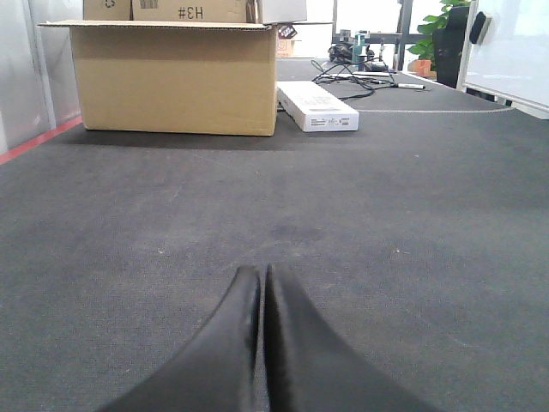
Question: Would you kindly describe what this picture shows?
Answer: The picture shows a wide dark grey surface with the dark tips of a gripper in the foreground, and cardboard boxes, a flat white box, black cables and a green plant towards the back.

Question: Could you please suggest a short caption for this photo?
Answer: A mostly clear dark tabletop with boxes and cables at the far end.

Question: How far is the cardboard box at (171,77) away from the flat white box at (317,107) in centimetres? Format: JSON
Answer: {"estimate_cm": 37.6}

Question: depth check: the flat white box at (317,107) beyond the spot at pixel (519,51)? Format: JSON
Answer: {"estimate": false}

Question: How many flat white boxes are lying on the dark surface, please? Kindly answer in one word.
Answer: One

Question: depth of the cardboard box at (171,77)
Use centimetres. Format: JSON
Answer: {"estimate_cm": 95.8}

